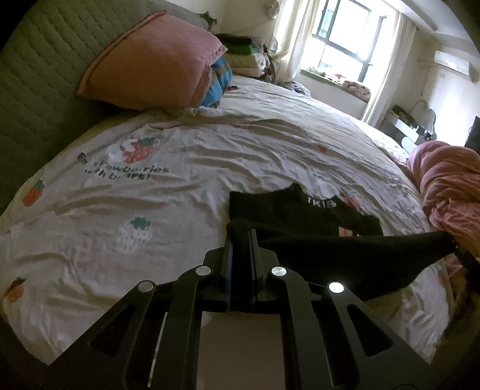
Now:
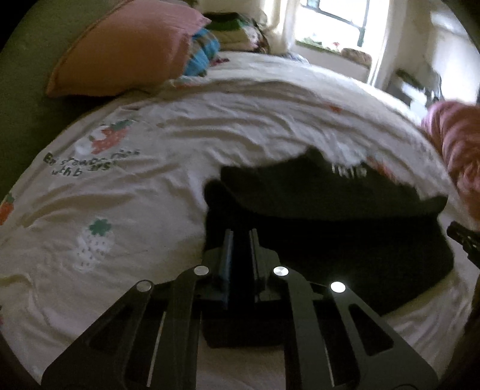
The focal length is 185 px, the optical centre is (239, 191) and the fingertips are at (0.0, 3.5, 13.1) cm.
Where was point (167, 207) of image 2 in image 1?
[193, 214]
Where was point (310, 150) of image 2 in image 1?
[293, 185]
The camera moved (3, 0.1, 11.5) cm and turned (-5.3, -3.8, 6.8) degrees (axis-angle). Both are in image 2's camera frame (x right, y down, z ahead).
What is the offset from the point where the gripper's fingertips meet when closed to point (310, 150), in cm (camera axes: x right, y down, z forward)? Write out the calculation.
Match in image 1: (293, 185)
Lens distortion: too large to triangulate
Depth by eye: about 28.6 cm
Right of the camera: about 11.8 cm
Down from the camera: about -6.8 cm
From the fingertips = (right, down, depth) - fingertips = (11.8, -6.8, 28.6) - (0.0, 3.5, 13.1) = (11.8, -10.3, 15.5) cm
Is that point where the fingertips would close? no
